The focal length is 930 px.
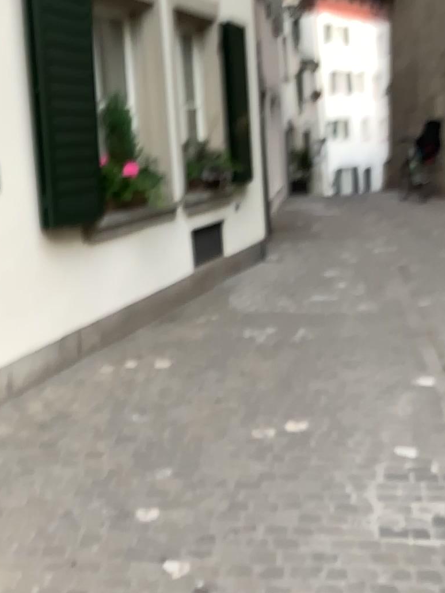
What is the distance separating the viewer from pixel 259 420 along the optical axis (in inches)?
184

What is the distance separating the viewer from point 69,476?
156 inches

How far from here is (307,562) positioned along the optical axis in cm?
314

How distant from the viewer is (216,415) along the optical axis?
476 cm

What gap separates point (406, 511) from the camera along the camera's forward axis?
3542 mm
